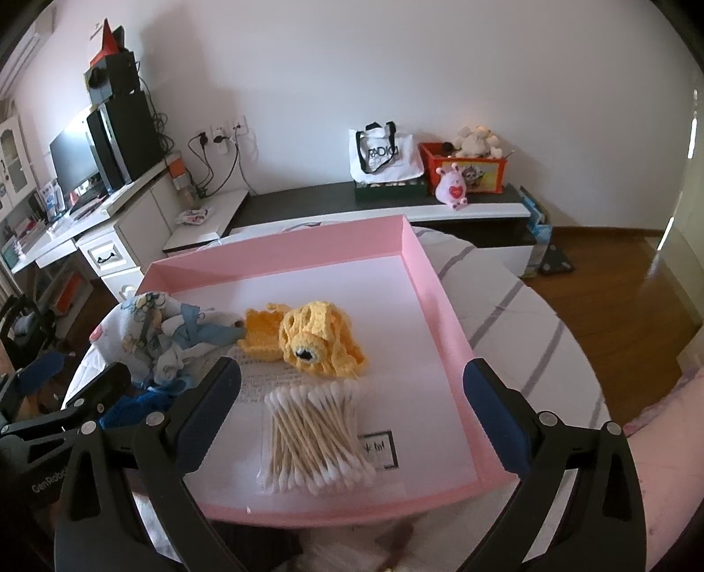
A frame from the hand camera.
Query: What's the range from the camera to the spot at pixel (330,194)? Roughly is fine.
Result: 111 cm
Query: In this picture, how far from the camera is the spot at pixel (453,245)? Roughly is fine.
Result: 28 cm
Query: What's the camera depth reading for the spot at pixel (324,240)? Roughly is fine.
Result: 27 cm
